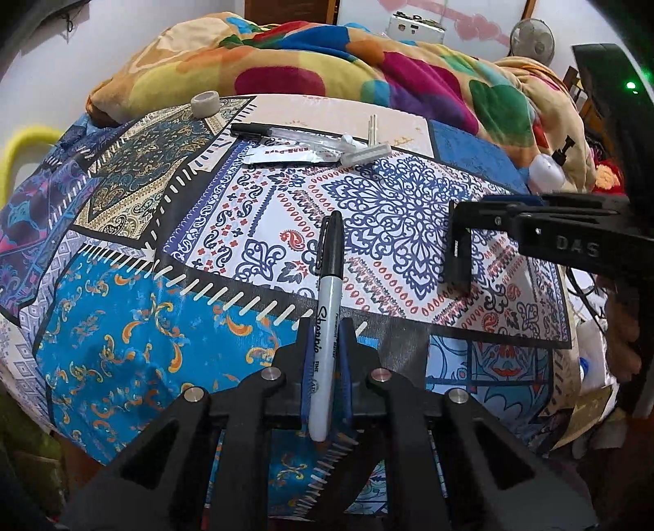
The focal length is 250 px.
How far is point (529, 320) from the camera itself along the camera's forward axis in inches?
5.38

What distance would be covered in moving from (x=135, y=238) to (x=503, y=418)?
0.903 ft

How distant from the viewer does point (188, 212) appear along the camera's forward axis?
0.512 feet

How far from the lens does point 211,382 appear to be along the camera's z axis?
106 millimetres

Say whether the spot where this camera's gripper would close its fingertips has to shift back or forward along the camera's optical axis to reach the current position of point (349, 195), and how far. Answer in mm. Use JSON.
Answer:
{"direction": "forward", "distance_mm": 45}

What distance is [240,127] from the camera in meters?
0.201

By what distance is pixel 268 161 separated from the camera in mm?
186

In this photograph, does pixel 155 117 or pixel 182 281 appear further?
pixel 155 117

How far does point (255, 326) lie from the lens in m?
0.123

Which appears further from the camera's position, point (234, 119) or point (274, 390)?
point (234, 119)

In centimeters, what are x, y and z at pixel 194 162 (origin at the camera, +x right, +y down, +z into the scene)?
(-11.6, -8.9, 18.4)

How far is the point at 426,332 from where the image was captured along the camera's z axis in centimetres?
12.9

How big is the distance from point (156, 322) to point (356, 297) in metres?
0.115

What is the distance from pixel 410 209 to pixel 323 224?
67 millimetres

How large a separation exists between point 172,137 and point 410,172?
0.252 meters

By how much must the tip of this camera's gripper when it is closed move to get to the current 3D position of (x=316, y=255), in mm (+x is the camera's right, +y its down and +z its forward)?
(-6, -40, 17)

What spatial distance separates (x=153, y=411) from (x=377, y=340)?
5.23 inches

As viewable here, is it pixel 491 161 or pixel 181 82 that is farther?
pixel 181 82

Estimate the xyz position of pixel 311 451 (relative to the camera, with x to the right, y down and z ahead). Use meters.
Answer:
(-0.008, 0.092, 0.097)

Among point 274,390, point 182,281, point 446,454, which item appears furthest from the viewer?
point 182,281

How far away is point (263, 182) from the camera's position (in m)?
0.176

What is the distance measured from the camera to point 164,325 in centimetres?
11.5

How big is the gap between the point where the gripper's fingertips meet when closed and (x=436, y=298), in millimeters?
68

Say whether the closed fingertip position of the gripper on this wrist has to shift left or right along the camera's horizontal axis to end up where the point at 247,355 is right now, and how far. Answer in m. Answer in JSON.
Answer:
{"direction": "left", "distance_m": 0.040}

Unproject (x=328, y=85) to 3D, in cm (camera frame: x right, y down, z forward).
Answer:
(0.1, -25.8, 29.8)

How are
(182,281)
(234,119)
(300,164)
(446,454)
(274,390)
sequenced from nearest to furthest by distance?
1. (446,454)
2. (274,390)
3. (182,281)
4. (300,164)
5. (234,119)

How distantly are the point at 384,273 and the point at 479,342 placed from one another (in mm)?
75
